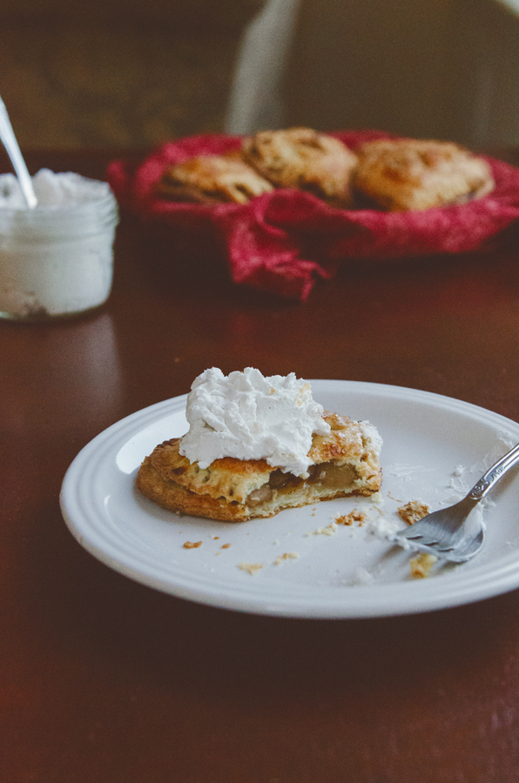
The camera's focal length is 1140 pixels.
Which of the two, the hand pie near (265, 480) or the apple filling near (295, 483), is bigger when measured along its longest axis? hand pie
Before I go further, how long is the whipped cream dollop near (252, 419) in mm? 61
How far off is the whipped cream dollop near (252, 419) from whoever took this picture in mm? 480
